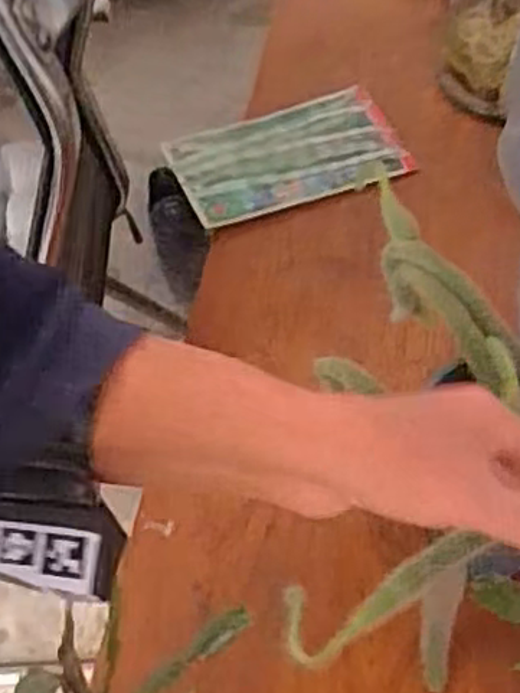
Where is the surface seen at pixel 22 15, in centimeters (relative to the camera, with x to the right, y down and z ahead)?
(-11.9, -16.9, 49.6)

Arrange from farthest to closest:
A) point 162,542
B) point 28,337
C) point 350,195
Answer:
point 350,195 > point 162,542 > point 28,337

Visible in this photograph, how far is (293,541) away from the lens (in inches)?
29.65

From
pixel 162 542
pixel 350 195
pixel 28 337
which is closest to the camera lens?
pixel 28 337

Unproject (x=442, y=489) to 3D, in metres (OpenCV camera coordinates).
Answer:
(0.070, 0.055, 0.333)

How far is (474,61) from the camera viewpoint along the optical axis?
1064mm

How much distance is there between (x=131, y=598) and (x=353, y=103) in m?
0.659

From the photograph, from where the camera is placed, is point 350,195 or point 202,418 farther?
point 350,195

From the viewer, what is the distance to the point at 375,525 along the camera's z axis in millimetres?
731

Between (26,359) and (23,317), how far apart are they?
0.56 inches

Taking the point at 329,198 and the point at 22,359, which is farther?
the point at 329,198

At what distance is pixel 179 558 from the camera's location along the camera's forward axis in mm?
772

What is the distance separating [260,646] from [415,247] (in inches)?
13.20

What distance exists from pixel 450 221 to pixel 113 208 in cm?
44.3

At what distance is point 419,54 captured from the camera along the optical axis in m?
1.143

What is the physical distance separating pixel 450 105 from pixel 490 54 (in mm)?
78

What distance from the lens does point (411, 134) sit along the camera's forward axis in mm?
1120

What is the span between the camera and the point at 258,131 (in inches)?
42.29

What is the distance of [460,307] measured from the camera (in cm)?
64.3

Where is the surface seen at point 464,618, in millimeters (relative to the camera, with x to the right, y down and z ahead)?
(172, 230, 722)

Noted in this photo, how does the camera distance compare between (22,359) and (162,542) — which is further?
(162,542)

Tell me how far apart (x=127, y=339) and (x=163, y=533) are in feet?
1.535

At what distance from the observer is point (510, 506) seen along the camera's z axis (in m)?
0.345
